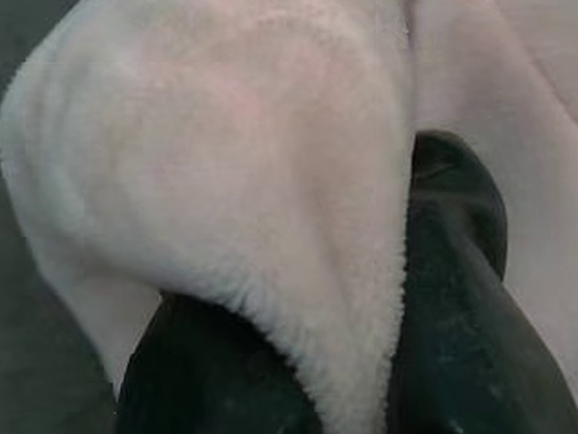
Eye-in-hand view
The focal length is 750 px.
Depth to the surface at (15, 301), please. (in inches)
Close to 11.0 inches.
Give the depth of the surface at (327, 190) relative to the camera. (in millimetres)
I'd say 62 millimetres.
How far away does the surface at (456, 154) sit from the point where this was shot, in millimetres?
The camera is 78 millimetres from the surface at (456, 154).
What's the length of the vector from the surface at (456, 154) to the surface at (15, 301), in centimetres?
About 23.7 centimetres apart.
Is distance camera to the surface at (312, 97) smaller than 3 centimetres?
no
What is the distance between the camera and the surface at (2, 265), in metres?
I'd estimate 0.284 metres.
